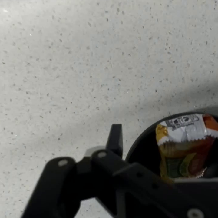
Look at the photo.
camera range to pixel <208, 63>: 0.214 m
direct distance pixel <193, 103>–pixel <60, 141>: 0.151 m
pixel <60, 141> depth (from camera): 0.257 m
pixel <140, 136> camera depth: 0.176 m
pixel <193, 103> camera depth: 0.227 m
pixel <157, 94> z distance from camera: 0.229 m
